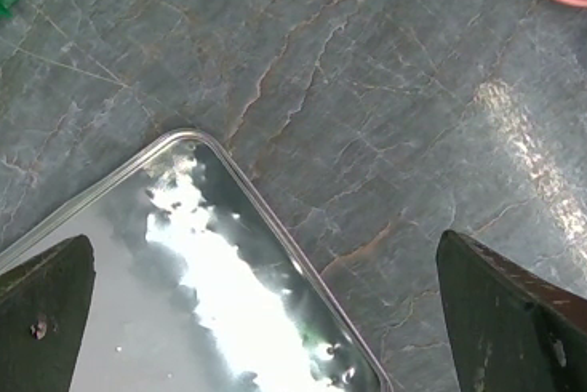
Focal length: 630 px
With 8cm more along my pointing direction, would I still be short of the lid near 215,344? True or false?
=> false
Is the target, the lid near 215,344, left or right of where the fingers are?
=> left
